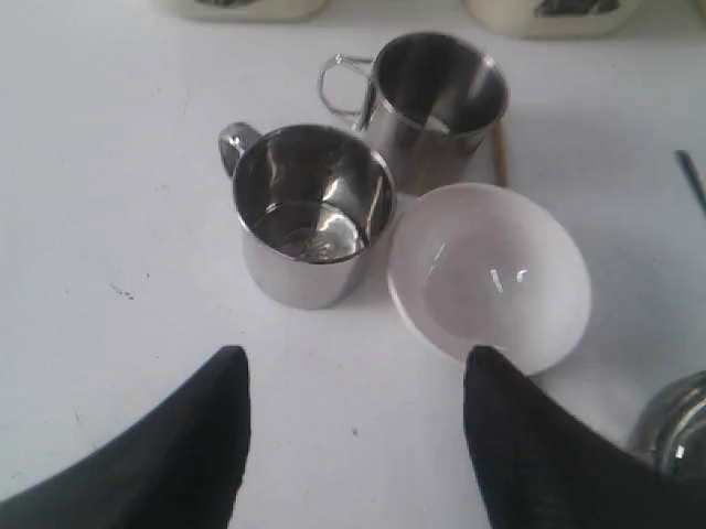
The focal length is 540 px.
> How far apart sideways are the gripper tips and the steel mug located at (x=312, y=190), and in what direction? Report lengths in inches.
left 1.0 inches
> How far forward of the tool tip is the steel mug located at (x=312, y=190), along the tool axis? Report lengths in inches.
8.9 inches
